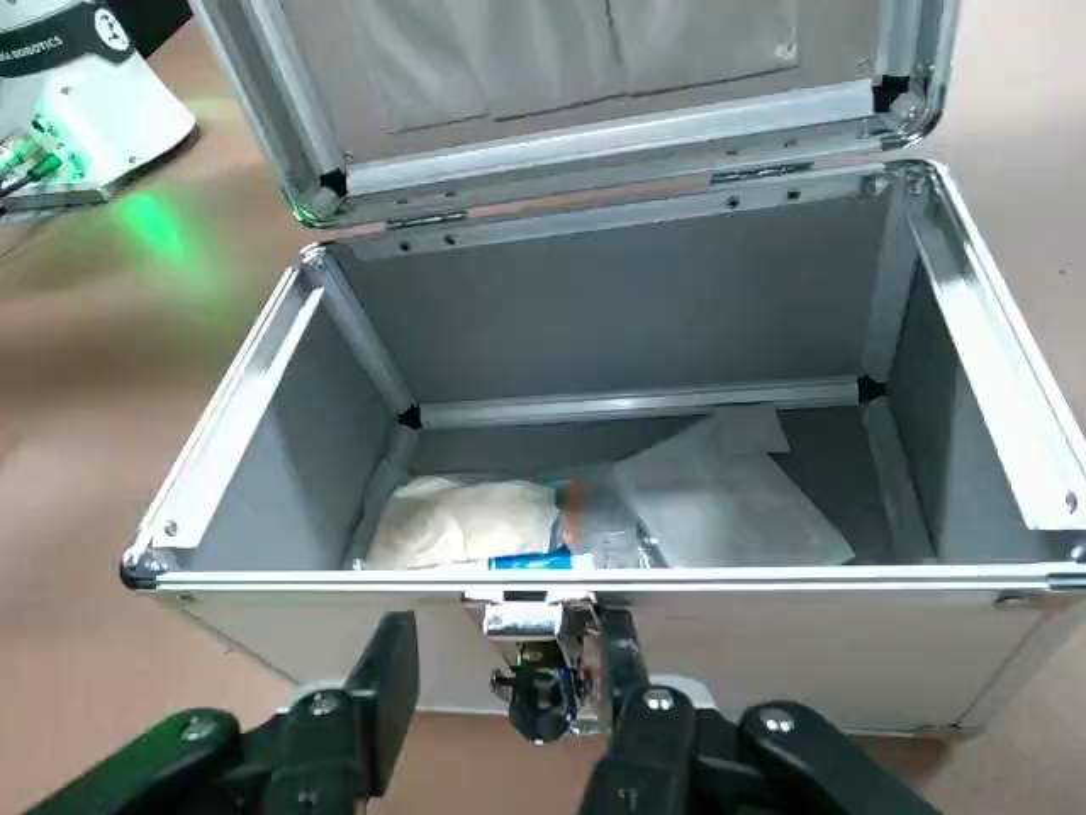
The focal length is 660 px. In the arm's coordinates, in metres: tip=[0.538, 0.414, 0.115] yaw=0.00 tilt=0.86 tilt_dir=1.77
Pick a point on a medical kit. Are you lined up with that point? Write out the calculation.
Medical kit: pixel (1000, 669)
Going straight down, the gripper lands at: (509, 640)
Error right in the image ≈ 0.115 m
Error up in the image ≈ -0.004 m
Image right, in the arm's axes = (cos(yaw), sin(yaw)) = (cos(0.00), sin(0.00)) = (1.000, 0.000)
Image up, in the arm's axes = (-sin(yaw), cos(yaw)) = (0.000, 1.000)
Move = error right × image right + error up × image up = 0.115 × (1.000, 0.000) + (-0.004) × (0.000, 1.000) = (0.115, -0.004) m
Goal = tip + move = (0.538, 0.414) + (0.115, -0.004) = (0.653, 0.410) m
Length of the move = √(0.115² + (-0.004)²) = 0.115 m
Lined up (within 0.02 m)? 0.115 ≥ 0.02, so no
